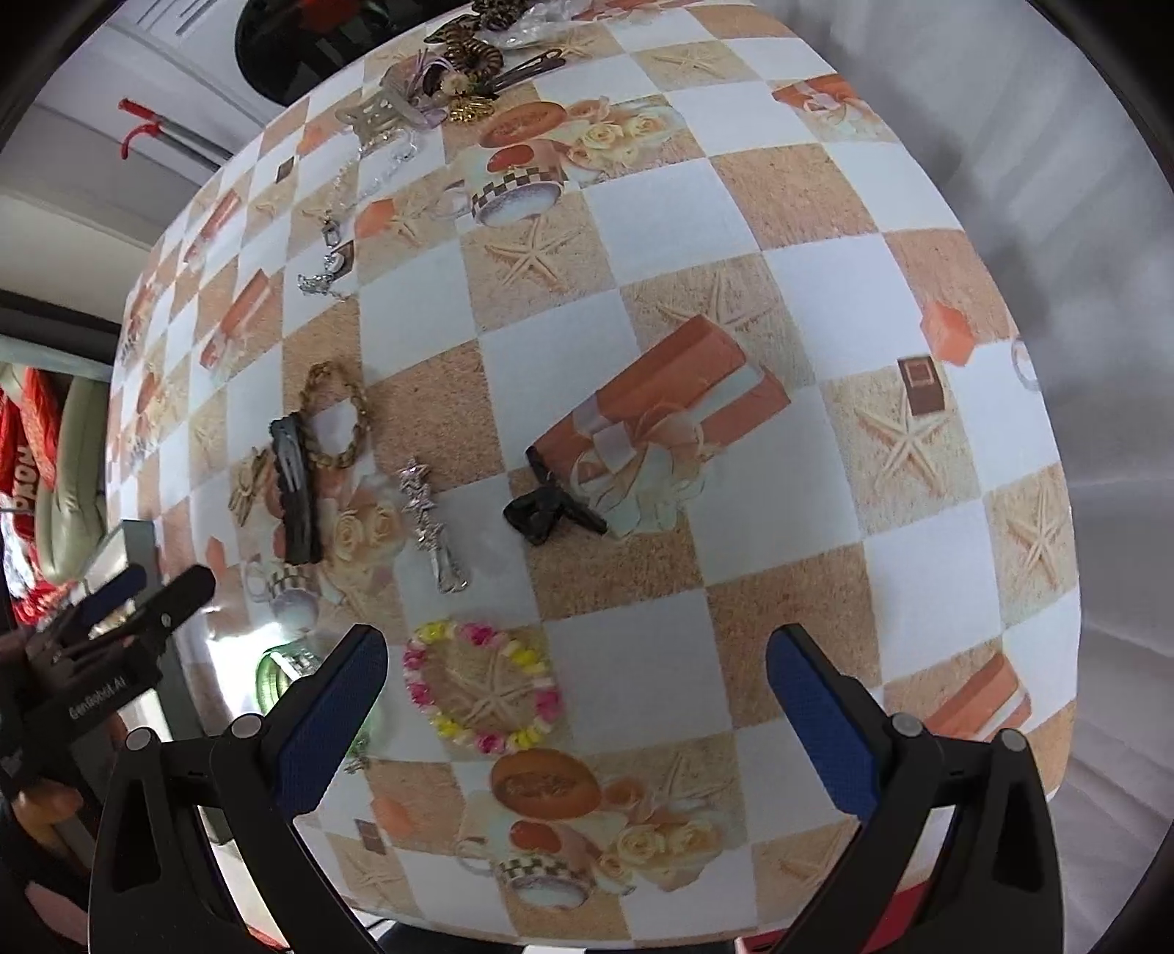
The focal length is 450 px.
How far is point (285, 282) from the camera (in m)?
0.232
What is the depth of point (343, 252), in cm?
21.9
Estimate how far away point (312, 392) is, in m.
0.217
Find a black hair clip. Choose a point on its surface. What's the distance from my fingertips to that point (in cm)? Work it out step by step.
Where the fingertips would meet: pixel (579, 626), depth ~ 12.9 cm
Black hair clip: pixel (536, 511), depth ~ 17.1 cm
Forward = object depth - fingertip depth = 17.1 - 12.9 = 4.2 cm
Right of the fingertips ~ -1.6 cm
Down from the fingertips ~ -3.3 cm
Distance = sqrt(forward**2 + right**2 + down**2) = sqrt(4.2**2 + (-1.6)**2 + (-3.3)**2) = 5.6 cm
